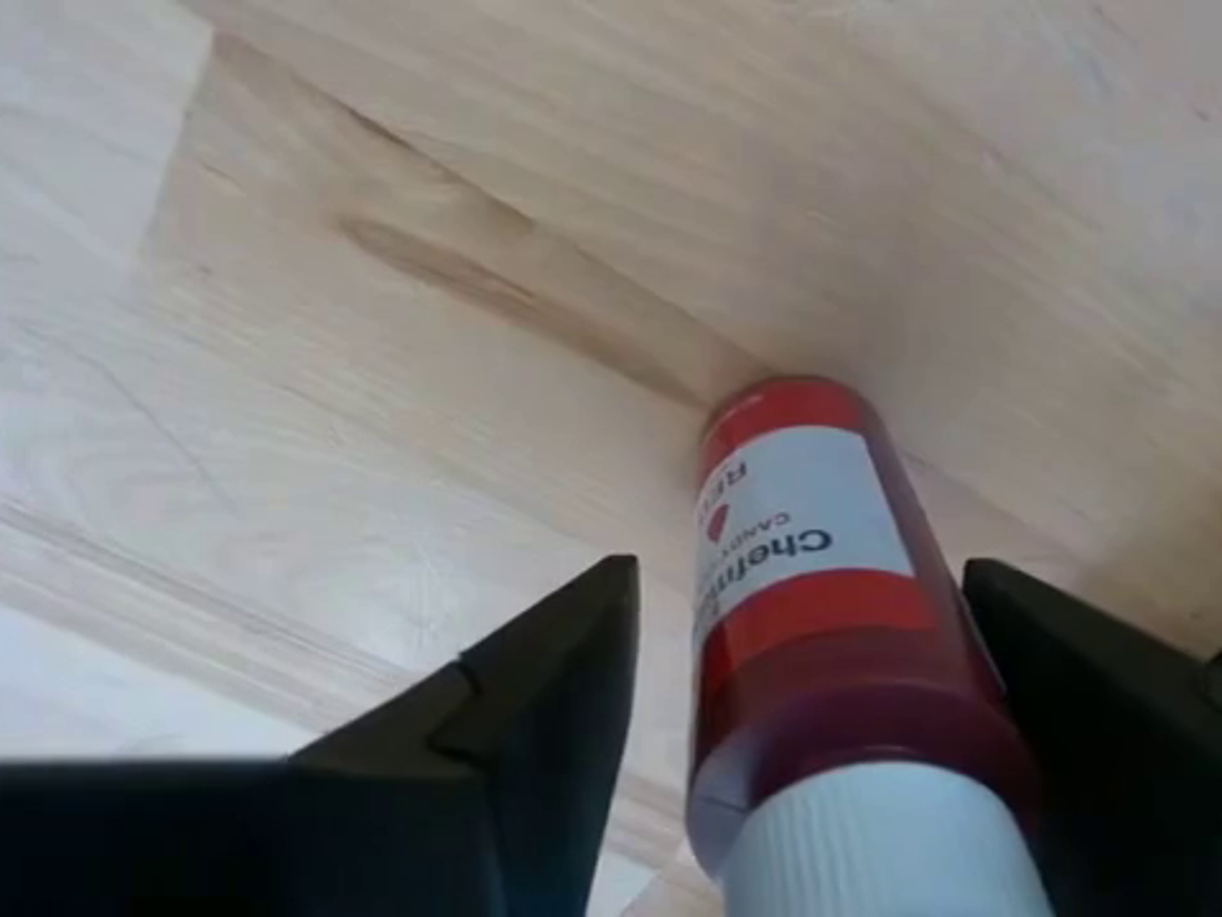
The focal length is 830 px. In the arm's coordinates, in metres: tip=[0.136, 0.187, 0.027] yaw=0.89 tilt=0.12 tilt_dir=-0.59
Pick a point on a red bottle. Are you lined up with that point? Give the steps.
Red bottle: pixel (818, 574)
Going straight down, the gripper lands at: (789, 449)
Error right in the image ≈ -0.002 m
Error up in the image ≈ 0.017 m, after correcting for the viewing angle (in raw pixels, the point is below the landing spot)
Image right, in the arm's axes = (cos(yaw), sin(yaw)) = (cos(0.89), sin(0.89)) = (0.629, 0.777)
Image up, in the arm's axes = (-sin(yaw), cos(yaw)) = (-0.777, 0.629)
Move = error right * image right + error up * image up = -0.002 * (0.629, 0.777) + 0.017 * (-0.777, 0.629) = (-0.014, 0.009) m
Target = tip + move = (0.136, 0.187) + (-0.014, 0.009) = (0.122, 0.196) m
Length of the move = sqrt((-0.014)^2 + 0.009^2) = 0.017 m
Lined up (within 0.02 m)? 0.017 < 0.02, so yes
